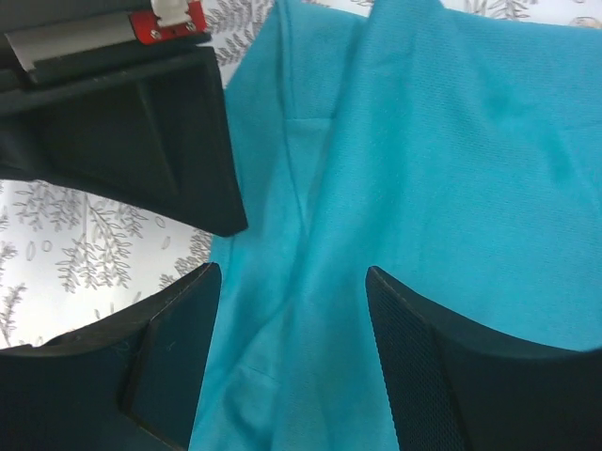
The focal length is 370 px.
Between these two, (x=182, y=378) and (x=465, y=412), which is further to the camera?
(x=182, y=378)

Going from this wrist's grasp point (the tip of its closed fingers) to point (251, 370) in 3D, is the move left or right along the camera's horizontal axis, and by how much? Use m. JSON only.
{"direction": "left", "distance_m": 0.021}

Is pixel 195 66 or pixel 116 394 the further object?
pixel 195 66

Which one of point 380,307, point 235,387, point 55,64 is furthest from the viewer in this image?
point 235,387

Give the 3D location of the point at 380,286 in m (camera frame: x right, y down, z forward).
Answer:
(0.030, 0.019, 0.125)

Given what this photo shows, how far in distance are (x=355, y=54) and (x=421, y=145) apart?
0.055 meters

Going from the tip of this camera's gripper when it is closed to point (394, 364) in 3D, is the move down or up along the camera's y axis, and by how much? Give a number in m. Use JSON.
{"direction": "down", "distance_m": 0.021}

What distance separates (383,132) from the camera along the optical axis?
163mm

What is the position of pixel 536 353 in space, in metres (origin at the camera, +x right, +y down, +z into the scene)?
(0.042, 0.021, 0.062)

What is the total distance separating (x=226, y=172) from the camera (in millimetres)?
143

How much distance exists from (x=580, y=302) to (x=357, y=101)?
12.9 centimetres

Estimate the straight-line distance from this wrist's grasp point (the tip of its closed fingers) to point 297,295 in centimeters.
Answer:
3.2

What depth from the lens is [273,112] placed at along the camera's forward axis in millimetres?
192

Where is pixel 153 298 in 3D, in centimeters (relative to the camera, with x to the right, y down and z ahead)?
(-4.0, 2.0, 10.4)

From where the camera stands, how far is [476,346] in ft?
0.228

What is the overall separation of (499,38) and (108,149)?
160mm

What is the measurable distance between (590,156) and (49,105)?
0.662 ft

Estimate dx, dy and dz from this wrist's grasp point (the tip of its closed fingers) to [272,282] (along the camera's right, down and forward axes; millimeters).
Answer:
(-10, 10, 46)

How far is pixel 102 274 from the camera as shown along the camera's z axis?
212 mm

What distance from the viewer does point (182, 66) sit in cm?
10.8

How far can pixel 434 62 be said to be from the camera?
0.154 m

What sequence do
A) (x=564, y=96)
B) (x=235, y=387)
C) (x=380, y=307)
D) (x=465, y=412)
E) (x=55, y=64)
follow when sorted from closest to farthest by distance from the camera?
(x=465, y=412), (x=55, y=64), (x=380, y=307), (x=564, y=96), (x=235, y=387)

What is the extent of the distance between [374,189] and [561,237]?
0.082 m

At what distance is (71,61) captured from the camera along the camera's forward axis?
3.71 inches

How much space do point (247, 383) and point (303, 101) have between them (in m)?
0.149

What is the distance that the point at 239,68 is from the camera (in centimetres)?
19.5

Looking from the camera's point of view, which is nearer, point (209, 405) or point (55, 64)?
point (55, 64)
